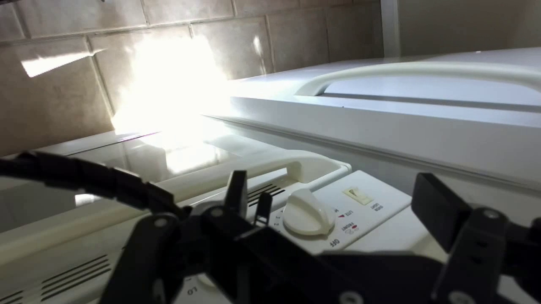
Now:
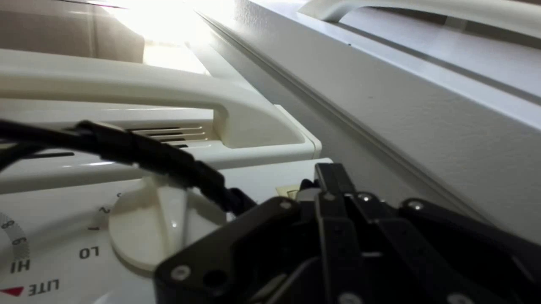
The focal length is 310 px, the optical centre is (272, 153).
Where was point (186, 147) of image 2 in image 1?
[284, 190]
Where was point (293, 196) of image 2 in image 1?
[353, 191]
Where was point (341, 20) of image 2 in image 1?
[326, 91]
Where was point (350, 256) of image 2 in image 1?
on the gripper
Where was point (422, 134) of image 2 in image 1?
[402, 138]
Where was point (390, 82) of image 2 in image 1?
[374, 118]
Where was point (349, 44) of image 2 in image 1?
[342, 106]
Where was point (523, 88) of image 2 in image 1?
[440, 97]
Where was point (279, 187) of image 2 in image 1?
[343, 190]
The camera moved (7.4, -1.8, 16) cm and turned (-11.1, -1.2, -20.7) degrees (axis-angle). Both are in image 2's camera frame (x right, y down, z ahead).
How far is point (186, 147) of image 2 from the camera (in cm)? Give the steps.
Match in image 1: (284, 190)
Lens distortion: small
Corrected for the turn = (284, 190) rotated by (11.1, 1.2, 20.7) degrees = (287, 134)
Parallax in x = 287 - 186 = 101 px
Pixels from centre = 287 - 272 = 15 px
Depth = (focal length * move right - pixels from centre * move ahead) / parallax = (310 * 7.4 - 15 * 16) / 101 = (2294 - 240) / 101 = 2054 / 101 = 20.3 cm
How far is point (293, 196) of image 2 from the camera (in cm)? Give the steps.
Match in image 1: (353, 191)
Lens distortion: small
Corrected for the turn = (353, 191) rotated by (11.1, 1.2, 20.7) degrees = (351, 159)
Parallax in x = 351 - 293 = 58 px
Pixels from centre = 351 - 272 = 79 px
Depth = (focal length * move right - pixels from centre * move ahead) / parallax = (310 * 7.4 - 79 * 16) / 58 = (2294 - 1264) / 58 = 1030 / 58 = 17.8 cm
